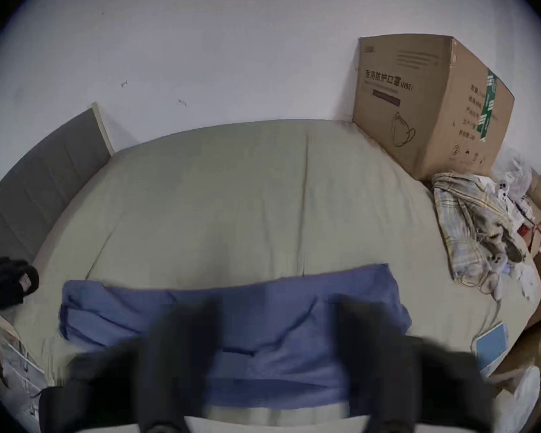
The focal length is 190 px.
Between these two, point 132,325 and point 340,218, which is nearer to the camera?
point 132,325

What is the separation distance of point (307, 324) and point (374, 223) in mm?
262

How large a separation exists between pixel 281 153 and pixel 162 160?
476 mm

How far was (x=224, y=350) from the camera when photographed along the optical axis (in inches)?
8.10

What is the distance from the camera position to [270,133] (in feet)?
2.451

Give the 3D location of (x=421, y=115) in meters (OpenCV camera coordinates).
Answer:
(0.476, -0.325, 0.403)

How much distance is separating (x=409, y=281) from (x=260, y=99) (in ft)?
3.187

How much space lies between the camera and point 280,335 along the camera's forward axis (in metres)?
0.218

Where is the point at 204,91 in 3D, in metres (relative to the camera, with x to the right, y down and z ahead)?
(-0.340, -0.639, 0.776)

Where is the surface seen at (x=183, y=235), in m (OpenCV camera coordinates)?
(-0.186, 0.040, 0.369)

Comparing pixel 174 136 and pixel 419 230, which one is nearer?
pixel 419 230

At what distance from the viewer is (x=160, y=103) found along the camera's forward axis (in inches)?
30.64

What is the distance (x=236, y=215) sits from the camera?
15.81 inches

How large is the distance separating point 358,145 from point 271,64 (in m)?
0.576

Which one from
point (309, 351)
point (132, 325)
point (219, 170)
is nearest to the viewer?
point (309, 351)

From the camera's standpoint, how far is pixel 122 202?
475 mm

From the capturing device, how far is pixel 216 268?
0.312m

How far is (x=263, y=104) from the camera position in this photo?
33.88 inches

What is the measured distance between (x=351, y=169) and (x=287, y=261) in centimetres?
37.1

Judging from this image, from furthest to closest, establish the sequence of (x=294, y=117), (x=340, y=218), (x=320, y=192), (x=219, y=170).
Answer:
1. (x=294, y=117)
2. (x=219, y=170)
3. (x=320, y=192)
4. (x=340, y=218)

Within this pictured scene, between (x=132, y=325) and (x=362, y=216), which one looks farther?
(x=362, y=216)

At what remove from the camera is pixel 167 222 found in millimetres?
400

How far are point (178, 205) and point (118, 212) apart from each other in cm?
22.5
